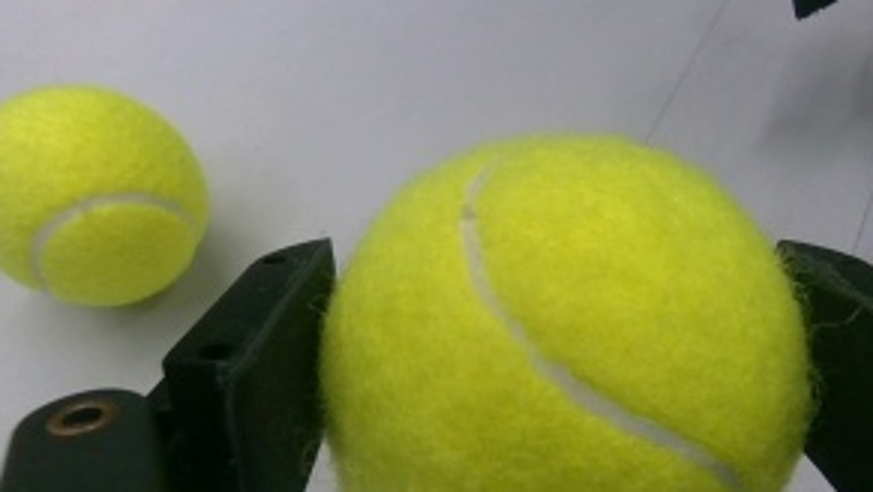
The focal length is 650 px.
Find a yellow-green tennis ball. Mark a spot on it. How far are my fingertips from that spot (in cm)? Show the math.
Where the fingertips would meet: at (538, 313), depth ≈ 10.8 cm
Yellow-green tennis ball: at (79, 181), depth ≈ 17.5 cm
Ahead = object depth - fingertip depth = 17.5 - 10.8 = 6.7 cm
Right of the fingertips ≈ -12.1 cm
Down from the fingertips ≈ -3.9 cm
Distance = sqrt(ahead^2 + right^2 + down^2) = sqrt(6.7^2 + (-12.1)^2 + (-3.9)^2) = 14.4 cm
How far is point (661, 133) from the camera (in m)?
0.28
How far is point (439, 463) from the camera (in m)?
0.08
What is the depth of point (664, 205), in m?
0.08
